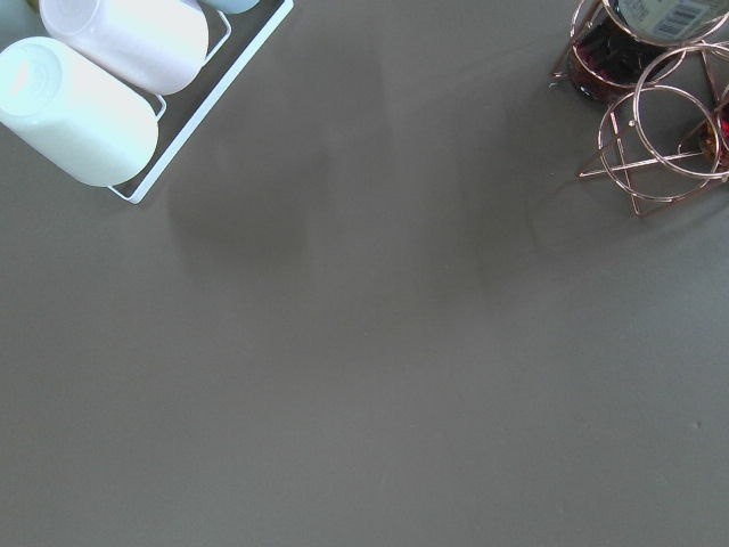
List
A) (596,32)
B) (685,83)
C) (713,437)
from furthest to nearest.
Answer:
(685,83)
(713,437)
(596,32)

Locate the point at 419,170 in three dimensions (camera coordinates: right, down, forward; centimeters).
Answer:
(4.6, -9.0, 44.7)

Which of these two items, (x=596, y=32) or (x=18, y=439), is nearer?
(x=596, y=32)

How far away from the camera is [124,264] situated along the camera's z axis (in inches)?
17.92

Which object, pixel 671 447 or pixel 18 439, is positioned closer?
pixel 671 447

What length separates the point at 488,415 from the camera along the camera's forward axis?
422 millimetres

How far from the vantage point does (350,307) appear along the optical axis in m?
0.439

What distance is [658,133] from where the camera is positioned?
0.437m

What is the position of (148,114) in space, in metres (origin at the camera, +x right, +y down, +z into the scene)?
(-0.152, -0.114, 0.371)

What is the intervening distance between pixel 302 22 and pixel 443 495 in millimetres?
417

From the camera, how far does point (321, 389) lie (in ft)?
1.423

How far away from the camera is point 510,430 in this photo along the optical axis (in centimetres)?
42.0

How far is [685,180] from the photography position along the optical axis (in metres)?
0.433

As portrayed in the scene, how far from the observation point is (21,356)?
453 millimetres

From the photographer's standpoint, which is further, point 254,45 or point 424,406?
point 254,45

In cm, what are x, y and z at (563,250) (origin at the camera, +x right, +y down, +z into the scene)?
(16.2, -2.2, 43.3)

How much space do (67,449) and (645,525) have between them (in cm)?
46.8

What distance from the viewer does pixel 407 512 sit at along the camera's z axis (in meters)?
0.419

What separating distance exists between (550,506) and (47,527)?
1.343 feet

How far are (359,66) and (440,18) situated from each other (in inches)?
3.21

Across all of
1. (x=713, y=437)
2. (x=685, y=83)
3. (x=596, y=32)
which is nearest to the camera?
(x=596, y=32)

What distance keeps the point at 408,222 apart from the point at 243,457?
236 mm

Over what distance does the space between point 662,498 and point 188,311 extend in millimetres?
406
